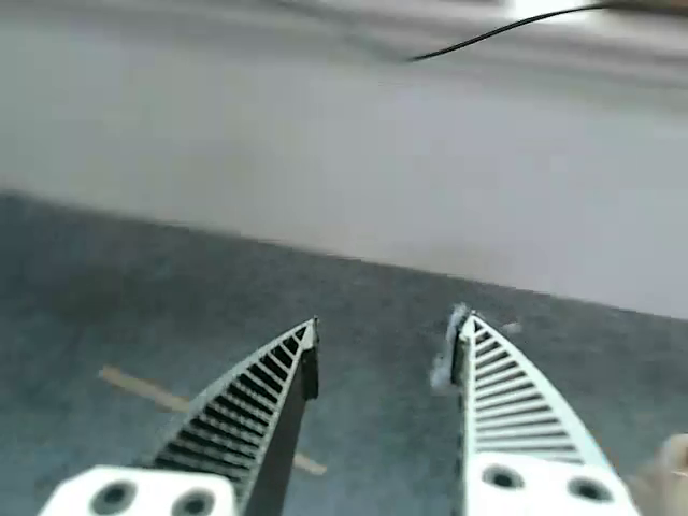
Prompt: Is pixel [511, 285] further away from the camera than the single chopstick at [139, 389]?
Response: yep

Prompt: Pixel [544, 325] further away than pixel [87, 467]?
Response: yep

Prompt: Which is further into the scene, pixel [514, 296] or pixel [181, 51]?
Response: pixel [514, 296]

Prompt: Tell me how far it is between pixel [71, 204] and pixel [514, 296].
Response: around 0.441 m

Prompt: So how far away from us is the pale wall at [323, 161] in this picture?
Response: around 0.415 m

